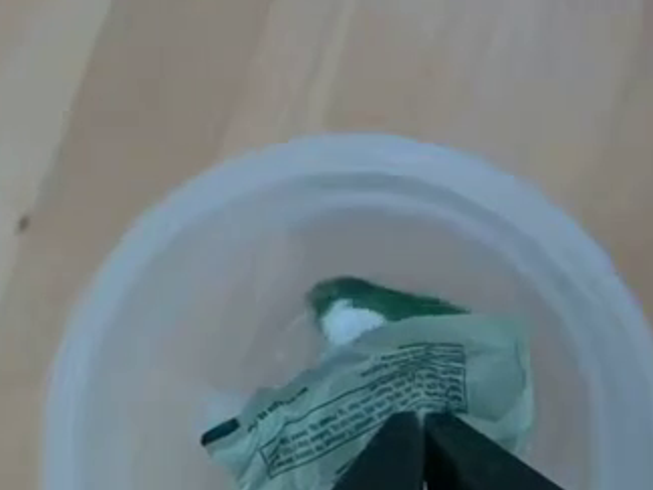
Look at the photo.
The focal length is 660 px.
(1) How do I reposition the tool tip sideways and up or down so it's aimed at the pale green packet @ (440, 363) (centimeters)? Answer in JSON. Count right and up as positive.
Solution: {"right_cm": 0.4, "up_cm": 0.8}
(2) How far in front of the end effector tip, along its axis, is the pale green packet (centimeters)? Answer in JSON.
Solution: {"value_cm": 1.0}
